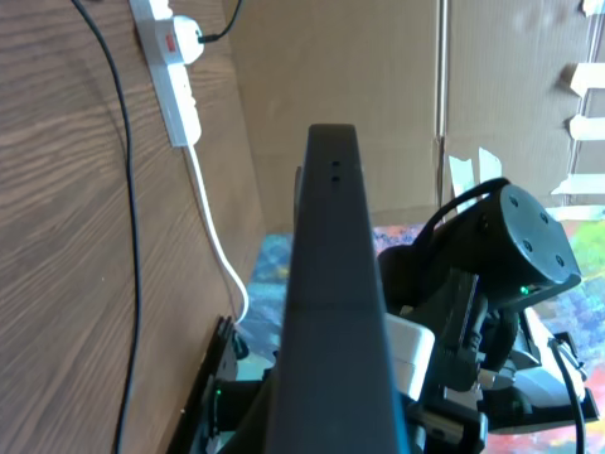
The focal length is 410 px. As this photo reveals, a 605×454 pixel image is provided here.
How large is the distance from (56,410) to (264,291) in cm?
85.1

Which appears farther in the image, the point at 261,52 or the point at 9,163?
the point at 261,52

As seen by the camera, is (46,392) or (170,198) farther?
(170,198)

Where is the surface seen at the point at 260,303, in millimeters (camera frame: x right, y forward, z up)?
(-118, 1181, -218)

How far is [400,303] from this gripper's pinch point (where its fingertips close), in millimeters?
161

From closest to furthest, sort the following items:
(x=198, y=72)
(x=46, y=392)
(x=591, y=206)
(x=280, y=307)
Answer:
(x=46, y=392), (x=198, y=72), (x=591, y=206), (x=280, y=307)

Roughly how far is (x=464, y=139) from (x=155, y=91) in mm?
675

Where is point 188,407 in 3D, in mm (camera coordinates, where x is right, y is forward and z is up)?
(-142, 522, -227)

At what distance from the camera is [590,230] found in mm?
990

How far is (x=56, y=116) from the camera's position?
1.111 feet

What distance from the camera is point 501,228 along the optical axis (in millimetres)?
195

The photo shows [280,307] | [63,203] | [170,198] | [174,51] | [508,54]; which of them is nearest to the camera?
[63,203]

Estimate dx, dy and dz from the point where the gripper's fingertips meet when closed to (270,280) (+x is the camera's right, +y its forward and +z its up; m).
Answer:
(-0.091, 1.041, -0.113)

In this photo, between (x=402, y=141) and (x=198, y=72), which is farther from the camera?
(x=402, y=141)

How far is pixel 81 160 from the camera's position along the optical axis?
365 millimetres

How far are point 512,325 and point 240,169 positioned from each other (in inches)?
27.16

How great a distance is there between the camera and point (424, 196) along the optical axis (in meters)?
0.981

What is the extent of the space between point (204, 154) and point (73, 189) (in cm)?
32.4

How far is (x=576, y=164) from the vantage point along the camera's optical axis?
0.912 metres

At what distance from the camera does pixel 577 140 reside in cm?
88.4

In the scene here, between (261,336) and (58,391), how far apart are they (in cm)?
94.6

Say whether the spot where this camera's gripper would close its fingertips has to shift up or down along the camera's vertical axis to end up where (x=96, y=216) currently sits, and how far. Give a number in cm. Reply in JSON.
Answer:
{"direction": "up", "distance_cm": 4.4}

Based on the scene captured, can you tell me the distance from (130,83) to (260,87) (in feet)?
1.544

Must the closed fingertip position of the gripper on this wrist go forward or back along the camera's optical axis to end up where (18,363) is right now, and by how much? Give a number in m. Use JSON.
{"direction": "forward", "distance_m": 0.188}

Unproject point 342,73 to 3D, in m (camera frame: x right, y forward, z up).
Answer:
(0.085, 0.862, 0.324)

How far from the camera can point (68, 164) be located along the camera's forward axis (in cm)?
34.9

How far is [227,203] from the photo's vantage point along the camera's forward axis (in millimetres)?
759
